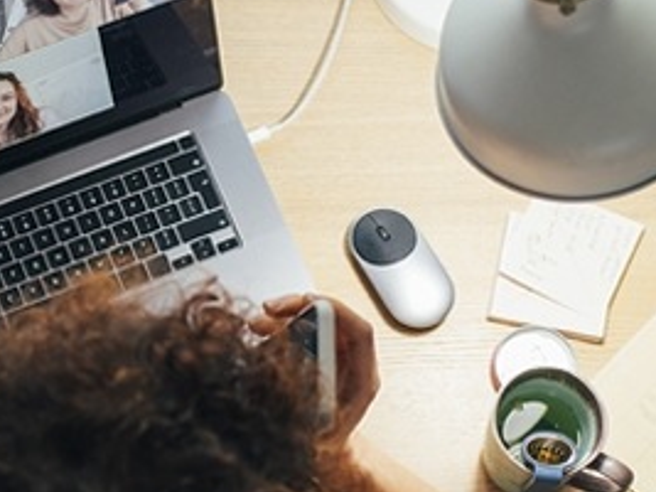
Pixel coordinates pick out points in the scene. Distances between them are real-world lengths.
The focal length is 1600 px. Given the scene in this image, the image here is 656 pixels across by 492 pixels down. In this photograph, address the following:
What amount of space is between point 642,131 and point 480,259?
1.35 ft

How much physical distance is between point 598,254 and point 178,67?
1.20ft

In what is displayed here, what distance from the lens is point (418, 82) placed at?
1.35 metres

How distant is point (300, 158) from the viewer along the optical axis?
4.32 feet

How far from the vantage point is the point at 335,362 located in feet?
3.75

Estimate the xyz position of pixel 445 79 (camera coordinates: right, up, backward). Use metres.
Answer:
(0.07, 0.10, -0.94)

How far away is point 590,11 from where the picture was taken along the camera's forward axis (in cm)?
88

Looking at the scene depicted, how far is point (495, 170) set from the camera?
94 centimetres

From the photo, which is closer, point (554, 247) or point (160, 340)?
point (160, 340)

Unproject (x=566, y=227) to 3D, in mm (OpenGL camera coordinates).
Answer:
(190, 14, -1307)

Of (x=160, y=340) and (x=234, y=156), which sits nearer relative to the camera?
(x=160, y=340)

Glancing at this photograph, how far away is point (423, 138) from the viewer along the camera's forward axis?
134cm

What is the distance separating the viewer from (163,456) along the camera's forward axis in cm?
85

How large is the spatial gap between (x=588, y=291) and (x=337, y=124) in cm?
24

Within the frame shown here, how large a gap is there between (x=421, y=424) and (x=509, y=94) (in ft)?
1.37

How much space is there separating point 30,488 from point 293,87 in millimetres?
575

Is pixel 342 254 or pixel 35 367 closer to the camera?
pixel 35 367

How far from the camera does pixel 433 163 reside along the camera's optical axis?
52.2 inches

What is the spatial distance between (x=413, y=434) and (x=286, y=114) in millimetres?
286

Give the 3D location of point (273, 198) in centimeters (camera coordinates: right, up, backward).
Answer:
(-4, 4, -128)

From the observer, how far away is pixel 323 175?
1.31 meters
